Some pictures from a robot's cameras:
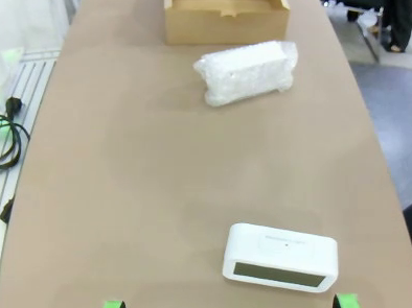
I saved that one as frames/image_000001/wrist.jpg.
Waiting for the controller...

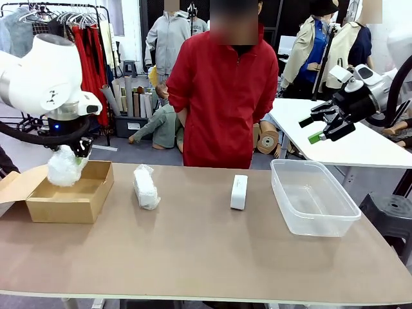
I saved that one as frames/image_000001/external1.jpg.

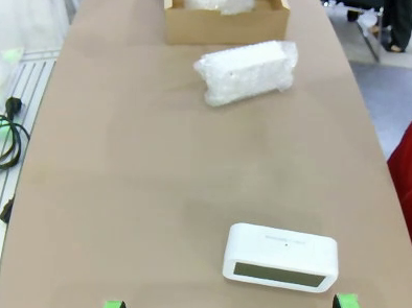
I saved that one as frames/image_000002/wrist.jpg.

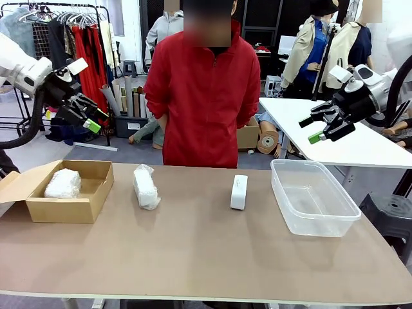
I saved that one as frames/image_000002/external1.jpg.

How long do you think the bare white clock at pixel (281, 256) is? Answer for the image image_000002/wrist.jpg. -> About 134 millimeters
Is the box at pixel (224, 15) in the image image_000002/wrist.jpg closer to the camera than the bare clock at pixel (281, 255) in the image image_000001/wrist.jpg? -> No
